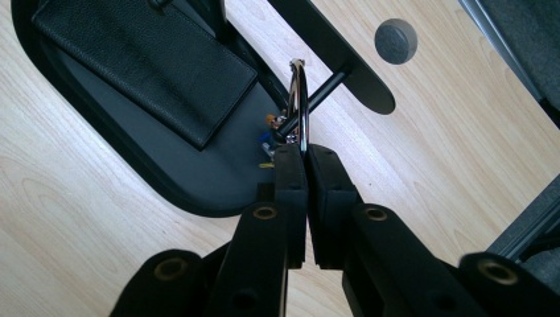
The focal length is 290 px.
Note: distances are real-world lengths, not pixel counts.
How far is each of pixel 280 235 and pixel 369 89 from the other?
0.079 metres

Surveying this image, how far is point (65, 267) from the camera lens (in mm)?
281

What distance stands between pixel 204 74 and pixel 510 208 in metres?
0.383

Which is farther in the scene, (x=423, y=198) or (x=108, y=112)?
(x=423, y=198)

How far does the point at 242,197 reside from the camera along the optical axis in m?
0.298

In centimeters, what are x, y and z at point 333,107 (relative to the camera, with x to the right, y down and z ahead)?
(5.8, -5.4, 30.8)

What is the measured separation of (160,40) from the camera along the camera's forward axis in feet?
0.928

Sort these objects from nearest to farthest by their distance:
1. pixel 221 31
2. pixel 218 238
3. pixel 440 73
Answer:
pixel 221 31 < pixel 218 238 < pixel 440 73

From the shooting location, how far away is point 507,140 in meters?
0.335

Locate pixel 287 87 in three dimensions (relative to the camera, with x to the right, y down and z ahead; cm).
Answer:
(0.8, -7.4, 30.2)

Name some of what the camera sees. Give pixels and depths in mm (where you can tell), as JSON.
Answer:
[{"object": "black T-shaped rack", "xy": [337, 54], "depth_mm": 117}, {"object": "small grey round disc", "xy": [395, 40], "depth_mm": 313}, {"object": "black oval tray", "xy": [134, 164], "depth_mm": 285}, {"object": "black wallet", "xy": [145, 60], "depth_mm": 282}, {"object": "metal key ring", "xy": [300, 99]}]

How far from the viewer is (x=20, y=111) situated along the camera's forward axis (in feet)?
0.888

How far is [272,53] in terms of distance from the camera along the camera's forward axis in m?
0.299

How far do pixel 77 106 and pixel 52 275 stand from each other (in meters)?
0.168

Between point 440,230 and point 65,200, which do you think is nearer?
point 65,200

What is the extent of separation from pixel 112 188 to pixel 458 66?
39.5 centimetres

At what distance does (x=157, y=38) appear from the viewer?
0.927 feet

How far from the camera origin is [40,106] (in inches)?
10.73
